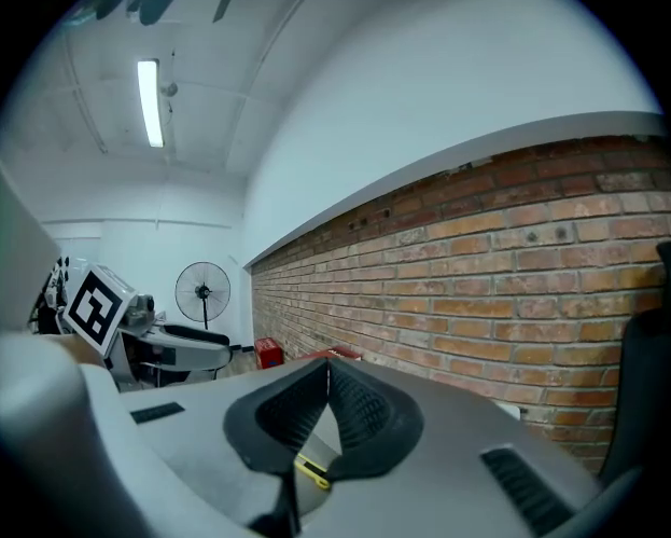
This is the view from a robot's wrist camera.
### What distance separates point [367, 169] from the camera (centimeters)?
48.8 centimeters.

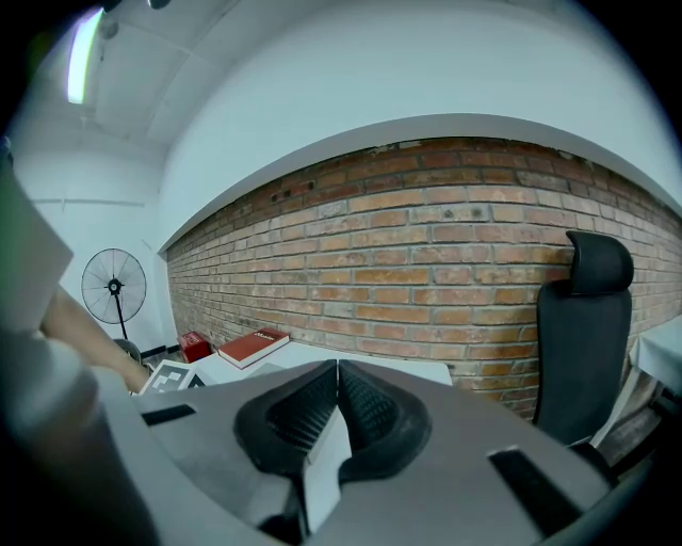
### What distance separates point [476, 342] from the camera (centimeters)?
36.8 centimeters.

